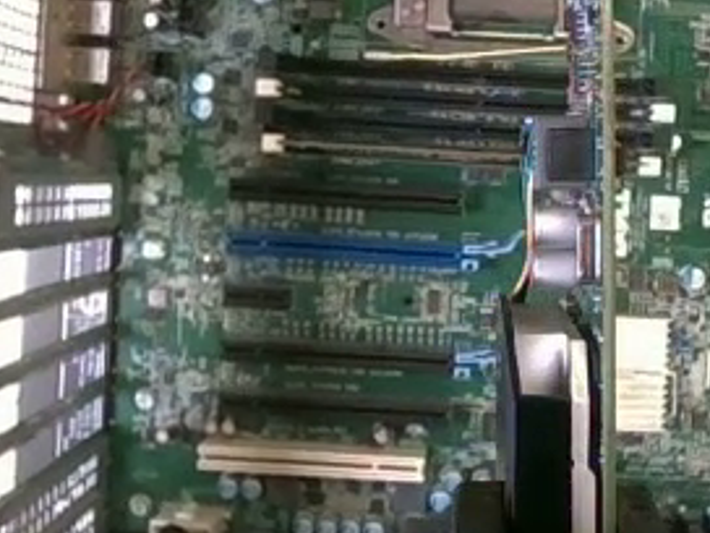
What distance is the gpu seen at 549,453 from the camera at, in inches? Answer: ~5.6 in
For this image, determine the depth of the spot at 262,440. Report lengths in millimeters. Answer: ~408 mm
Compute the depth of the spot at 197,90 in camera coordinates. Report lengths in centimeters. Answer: ~39.4 cm
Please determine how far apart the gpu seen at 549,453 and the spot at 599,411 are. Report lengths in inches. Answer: ~0.4 in
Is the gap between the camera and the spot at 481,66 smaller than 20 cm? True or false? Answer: false
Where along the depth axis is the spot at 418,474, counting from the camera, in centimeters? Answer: ~39.3 cm
